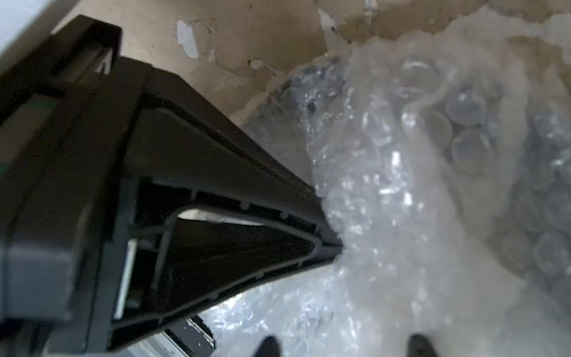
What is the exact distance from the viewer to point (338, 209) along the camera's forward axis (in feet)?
0.394

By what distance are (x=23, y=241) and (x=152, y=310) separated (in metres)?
0.059

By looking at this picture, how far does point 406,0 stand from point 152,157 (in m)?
0.082

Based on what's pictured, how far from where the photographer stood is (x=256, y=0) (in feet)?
0.469

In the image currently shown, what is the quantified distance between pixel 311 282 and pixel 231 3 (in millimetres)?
107

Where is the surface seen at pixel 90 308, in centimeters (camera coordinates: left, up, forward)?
(4.6, -2.9, 10.2)

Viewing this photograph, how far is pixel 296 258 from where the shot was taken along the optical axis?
0.132 metres

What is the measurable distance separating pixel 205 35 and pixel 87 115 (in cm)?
8.7

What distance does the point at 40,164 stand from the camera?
7.7 centimetres

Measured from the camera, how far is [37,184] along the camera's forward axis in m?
0.073

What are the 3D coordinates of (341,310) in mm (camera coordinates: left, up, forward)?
(-20, -42, 132)

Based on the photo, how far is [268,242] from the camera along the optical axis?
0.453ft

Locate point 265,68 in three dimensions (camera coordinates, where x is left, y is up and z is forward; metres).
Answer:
(0.007, 0.042, 0.150)

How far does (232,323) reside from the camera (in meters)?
0.171

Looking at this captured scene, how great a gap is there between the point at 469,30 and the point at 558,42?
2.3cm

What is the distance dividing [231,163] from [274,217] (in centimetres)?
2.1

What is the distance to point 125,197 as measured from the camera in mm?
88

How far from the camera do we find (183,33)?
6.86 inches
